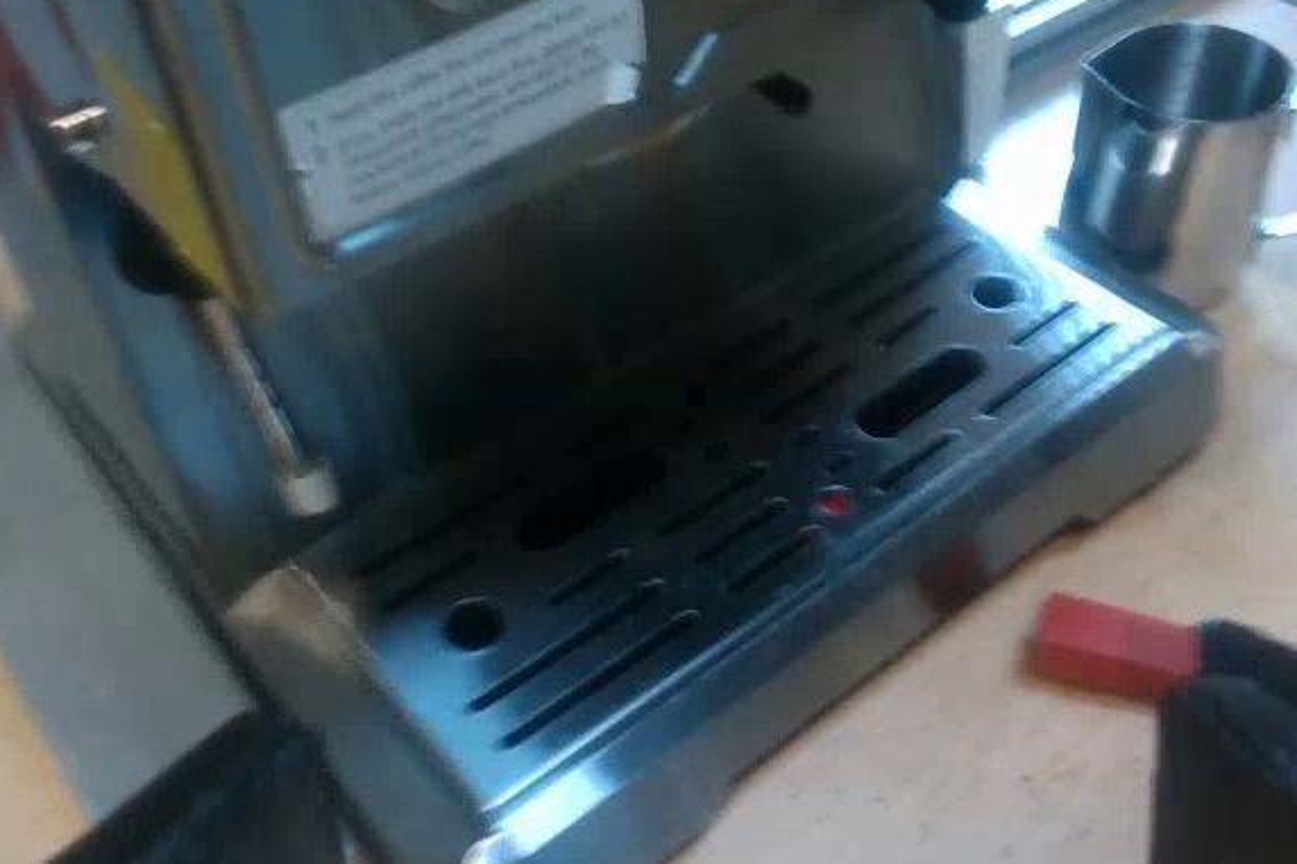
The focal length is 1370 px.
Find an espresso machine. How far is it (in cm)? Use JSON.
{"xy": [527, 334], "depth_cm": 43.5}
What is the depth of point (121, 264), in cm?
32.3
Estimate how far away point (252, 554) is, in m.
0.415
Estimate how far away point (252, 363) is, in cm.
36.9
